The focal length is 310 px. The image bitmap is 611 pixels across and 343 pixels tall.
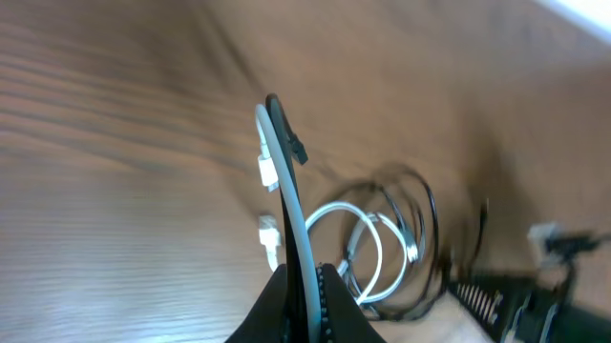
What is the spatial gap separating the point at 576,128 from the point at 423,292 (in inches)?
19.02

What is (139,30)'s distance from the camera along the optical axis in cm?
24.7

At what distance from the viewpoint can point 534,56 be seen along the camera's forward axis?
1.725 ft

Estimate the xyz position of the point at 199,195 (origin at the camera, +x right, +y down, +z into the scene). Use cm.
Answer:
(-9.2, 2.0, 26.4)

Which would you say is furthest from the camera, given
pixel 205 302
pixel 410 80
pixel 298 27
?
pixel 410 80

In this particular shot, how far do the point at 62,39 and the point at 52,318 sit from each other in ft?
0.656

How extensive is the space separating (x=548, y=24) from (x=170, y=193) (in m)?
0.685

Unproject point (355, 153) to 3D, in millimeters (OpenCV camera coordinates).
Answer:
(53, -20, 342)

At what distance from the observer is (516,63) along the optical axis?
0.500 m

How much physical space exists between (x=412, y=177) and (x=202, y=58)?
269 mm

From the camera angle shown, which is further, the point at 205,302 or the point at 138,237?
the point at 205,302

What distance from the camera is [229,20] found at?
11.09 inches

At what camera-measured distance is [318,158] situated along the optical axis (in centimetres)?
31.9

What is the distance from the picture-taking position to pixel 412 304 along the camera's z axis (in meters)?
0.373

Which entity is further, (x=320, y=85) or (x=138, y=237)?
(x=320, y=85)

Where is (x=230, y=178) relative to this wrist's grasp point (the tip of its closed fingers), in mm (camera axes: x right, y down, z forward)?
(-68, -28, 182)

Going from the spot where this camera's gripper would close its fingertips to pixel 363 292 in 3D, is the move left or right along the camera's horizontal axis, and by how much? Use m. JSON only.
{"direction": "right", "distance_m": 0.062}

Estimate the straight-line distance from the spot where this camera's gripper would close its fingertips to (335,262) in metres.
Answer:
0.240

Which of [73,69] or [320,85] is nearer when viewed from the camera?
[73,69]

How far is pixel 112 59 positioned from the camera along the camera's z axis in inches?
9.36

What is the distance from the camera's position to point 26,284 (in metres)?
0.209

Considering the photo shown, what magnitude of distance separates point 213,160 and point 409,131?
0.778ft

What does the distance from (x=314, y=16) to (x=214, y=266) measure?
266mm

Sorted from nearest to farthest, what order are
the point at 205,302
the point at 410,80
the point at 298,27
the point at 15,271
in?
the point at 15,271 → the point at 205,302 → the point at 298,27 → the point at 410,80

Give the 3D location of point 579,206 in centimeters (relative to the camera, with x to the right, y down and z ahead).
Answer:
(51.4, 6.5, 57.9)

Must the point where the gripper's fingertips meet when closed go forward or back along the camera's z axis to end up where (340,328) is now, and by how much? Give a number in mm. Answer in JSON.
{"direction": "back", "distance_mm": 36}

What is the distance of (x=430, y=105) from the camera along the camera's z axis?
40.0 centimetres
